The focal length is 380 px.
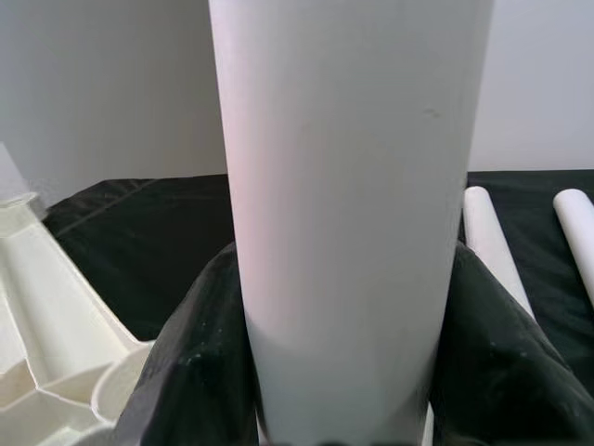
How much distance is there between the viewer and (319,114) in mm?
51

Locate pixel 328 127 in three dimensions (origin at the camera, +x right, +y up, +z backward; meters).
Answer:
(0.004, 0.012, -0.051)

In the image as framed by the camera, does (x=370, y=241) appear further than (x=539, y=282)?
No

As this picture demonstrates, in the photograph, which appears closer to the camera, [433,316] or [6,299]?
[433,316]

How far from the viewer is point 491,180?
461 millimetres

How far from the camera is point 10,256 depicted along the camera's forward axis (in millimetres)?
407

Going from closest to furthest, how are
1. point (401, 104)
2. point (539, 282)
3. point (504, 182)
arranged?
point (401, 104) → point (539, 282) → point (504, 182)

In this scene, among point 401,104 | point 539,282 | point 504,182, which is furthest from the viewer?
point 504,182

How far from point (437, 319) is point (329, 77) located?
1.64 inches

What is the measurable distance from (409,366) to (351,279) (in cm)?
2.0

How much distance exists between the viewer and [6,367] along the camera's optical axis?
0.826ft

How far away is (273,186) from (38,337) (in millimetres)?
315

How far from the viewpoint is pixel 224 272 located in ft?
0.222

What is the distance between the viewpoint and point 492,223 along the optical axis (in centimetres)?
36.1

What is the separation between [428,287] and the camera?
5.8 cm

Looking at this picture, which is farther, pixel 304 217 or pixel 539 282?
pixel 539 282

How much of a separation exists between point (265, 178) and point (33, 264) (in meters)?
0.433

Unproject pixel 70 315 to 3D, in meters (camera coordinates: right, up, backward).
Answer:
(-0.188, -0.081, -0.306)

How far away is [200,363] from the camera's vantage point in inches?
2.14

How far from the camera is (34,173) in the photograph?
866 millimetres

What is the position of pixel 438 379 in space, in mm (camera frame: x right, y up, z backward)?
(24, -28, -65)

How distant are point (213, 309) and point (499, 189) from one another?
1.504 feet
